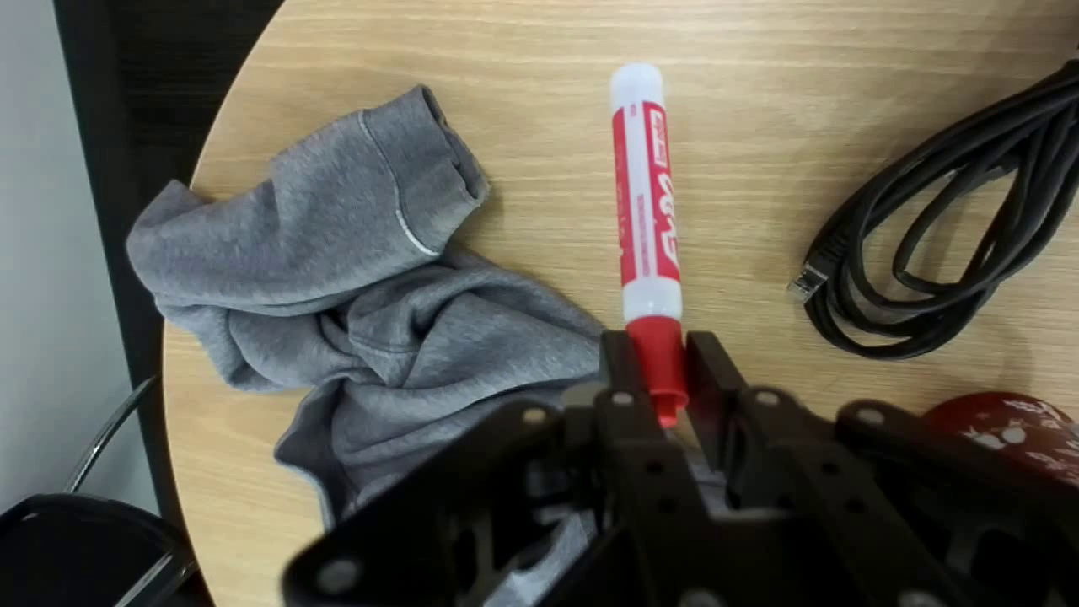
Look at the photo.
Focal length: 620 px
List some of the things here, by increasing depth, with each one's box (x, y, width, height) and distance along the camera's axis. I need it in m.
red patterned container: [923, 392, 156, 95]; 0.280 m
gray sweatshirt: [127, 87, 474, 518]; 0.340 m
black chair: [0, 378, 201, 229]; 0.940 m

